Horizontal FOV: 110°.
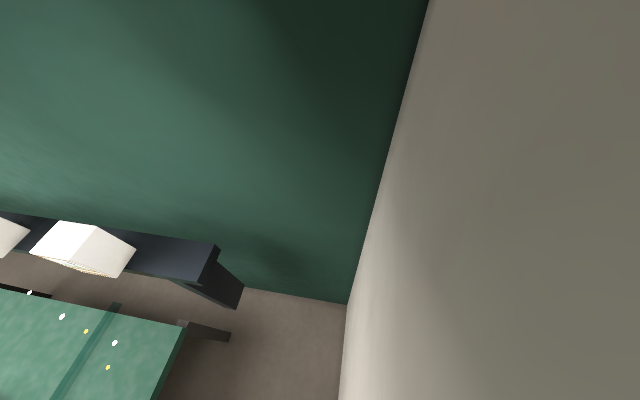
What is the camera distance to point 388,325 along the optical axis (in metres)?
0.31

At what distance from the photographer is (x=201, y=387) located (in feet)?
5.46

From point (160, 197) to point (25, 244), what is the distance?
537 millimetres

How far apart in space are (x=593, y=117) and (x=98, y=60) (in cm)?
69.8

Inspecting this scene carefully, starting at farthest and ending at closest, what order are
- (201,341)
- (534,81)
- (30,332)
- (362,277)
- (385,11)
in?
(201,341) → (30,332) → (362,277) → (385,11) → (534,81)

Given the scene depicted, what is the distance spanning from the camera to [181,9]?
13.89 inches

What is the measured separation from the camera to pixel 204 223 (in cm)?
102.9

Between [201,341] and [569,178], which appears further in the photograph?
[201,341]

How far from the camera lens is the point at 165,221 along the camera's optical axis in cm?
109.2

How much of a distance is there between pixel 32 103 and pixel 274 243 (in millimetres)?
856

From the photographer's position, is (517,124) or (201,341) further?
(201,341)

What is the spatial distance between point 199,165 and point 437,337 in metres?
0.71

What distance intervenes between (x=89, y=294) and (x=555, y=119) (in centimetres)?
313.8

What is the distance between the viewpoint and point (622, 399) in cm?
5.5

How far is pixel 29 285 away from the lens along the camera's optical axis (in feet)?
7.12

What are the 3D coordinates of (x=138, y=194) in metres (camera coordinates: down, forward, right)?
(-0.022, 0.905, -0.730)

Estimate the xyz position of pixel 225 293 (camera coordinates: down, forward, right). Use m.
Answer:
(0.471, 1.134, -0.476)

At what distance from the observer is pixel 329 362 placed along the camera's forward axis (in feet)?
5.63

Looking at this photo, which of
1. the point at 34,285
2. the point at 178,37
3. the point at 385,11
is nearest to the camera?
the point at 385,11

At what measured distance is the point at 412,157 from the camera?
0.29 meters

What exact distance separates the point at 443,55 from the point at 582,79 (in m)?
0.17

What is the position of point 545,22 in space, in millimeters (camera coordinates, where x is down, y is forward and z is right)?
(-73, 93, 93)

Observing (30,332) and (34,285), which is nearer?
(30,332)
